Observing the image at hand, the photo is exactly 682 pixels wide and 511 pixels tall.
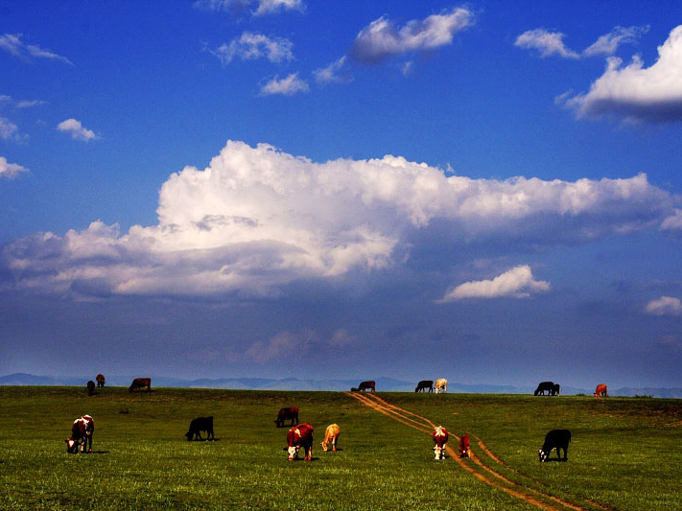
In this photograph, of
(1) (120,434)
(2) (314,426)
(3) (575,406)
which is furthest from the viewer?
(3) (575,406)

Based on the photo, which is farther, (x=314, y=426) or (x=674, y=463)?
(x=314, y=426)

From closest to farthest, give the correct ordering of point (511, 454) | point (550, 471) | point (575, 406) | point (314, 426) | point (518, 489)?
point (518, 489), point (550, 471), point (511, 454), point (314, 426), point (575, 406)

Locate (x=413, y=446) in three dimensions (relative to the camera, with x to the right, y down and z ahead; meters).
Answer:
(5.32, 13.94, 46.46)

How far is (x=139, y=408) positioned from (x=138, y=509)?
5978 centimetres

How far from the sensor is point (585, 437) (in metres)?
54.9

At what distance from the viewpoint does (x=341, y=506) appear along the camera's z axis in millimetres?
22608

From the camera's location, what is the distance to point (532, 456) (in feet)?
133

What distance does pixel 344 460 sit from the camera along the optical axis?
37.2 m

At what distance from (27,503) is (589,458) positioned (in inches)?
1293

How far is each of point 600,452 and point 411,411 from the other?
32.7 m

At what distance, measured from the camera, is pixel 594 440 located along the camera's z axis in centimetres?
5251

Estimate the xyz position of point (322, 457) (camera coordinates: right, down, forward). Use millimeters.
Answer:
(-1098, 12255, 38607)

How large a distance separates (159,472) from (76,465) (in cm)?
407

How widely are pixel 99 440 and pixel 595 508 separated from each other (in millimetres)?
34724

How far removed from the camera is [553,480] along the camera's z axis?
3079cm

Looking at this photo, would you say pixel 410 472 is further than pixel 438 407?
No

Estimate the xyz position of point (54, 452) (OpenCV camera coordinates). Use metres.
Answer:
(-15.34, 10.58, 34.32)

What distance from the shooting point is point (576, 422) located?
65998mm

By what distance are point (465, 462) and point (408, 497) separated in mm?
13983

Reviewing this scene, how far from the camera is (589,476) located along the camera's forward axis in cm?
3262

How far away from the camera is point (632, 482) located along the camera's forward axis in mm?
31593

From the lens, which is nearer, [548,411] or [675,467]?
[675,467]
